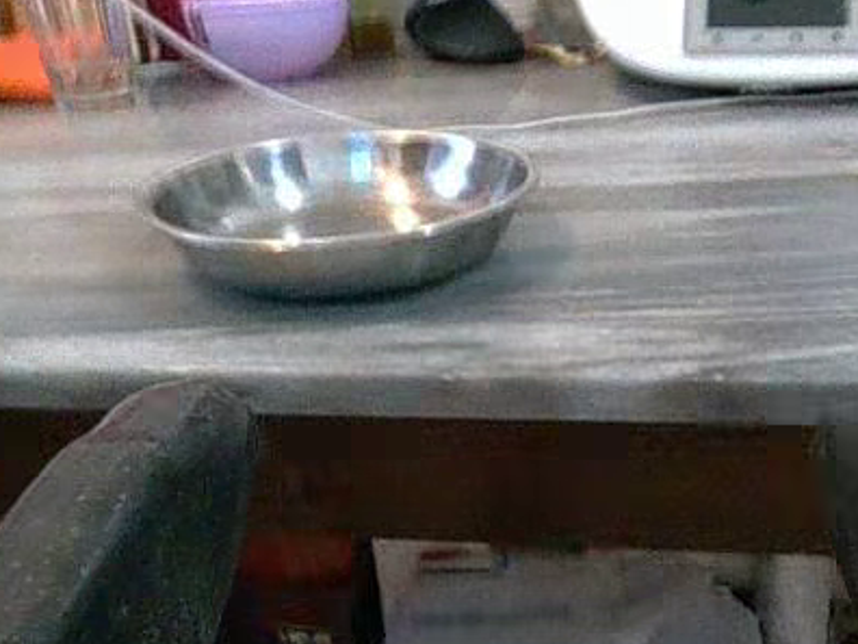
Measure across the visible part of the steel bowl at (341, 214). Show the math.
Real size ≈ 12.8 cm
Opposite edges: (164, 232), (526, 196)
Size in pixels = √((526 - 164)² + (232 - 196)²) = 364 px
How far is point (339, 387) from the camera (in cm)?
27.4
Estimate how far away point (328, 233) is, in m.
0.376
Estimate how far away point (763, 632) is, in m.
0.845
